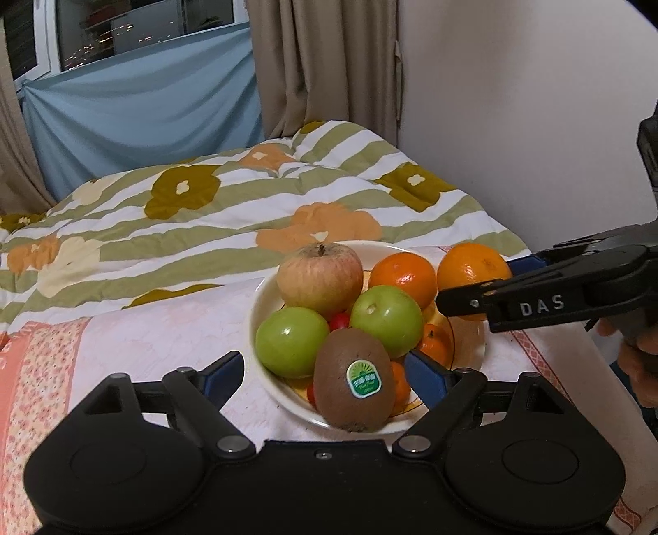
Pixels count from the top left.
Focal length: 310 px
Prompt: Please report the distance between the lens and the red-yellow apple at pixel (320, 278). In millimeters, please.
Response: Approx. 237 millimeters

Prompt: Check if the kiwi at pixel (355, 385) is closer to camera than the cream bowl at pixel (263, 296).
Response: Yes

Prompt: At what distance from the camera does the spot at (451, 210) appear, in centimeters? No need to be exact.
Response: Approx. 70 centimeters

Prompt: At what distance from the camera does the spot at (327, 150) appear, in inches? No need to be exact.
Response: Approx. 39 inches

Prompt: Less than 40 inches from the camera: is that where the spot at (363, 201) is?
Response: Yes

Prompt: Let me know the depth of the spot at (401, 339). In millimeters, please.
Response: Approx. 203 millimeters

